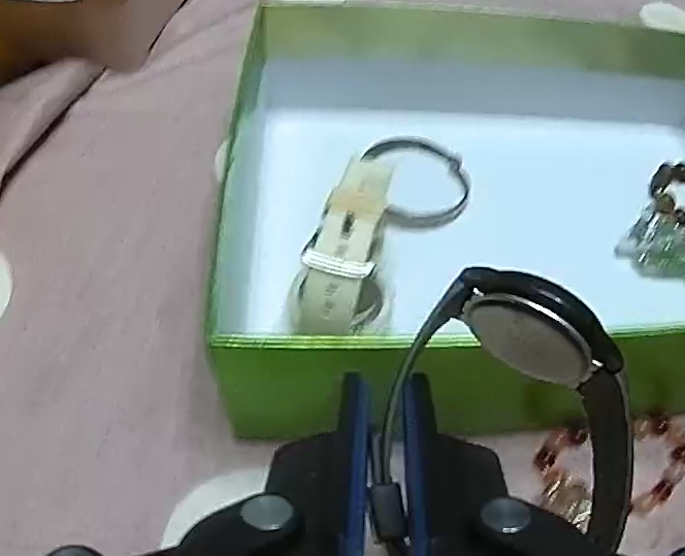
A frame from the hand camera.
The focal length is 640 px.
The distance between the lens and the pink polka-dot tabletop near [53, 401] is 0.241 metres.
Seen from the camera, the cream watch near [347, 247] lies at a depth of 0.222 metres.
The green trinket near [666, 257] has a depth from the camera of 0.288 metres.
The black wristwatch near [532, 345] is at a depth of 0.128 metres.
